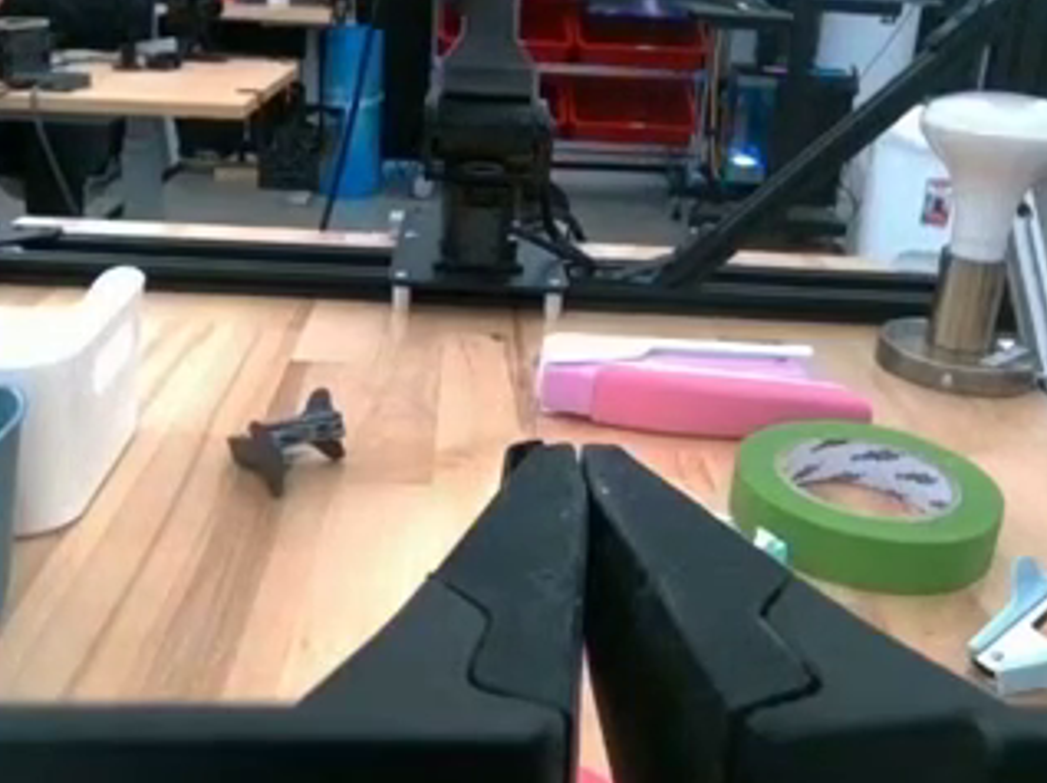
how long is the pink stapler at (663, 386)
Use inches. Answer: 6.9 in
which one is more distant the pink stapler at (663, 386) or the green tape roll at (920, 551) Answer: the pink stapler
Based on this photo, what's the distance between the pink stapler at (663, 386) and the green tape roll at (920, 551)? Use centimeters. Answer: 16.9 cm
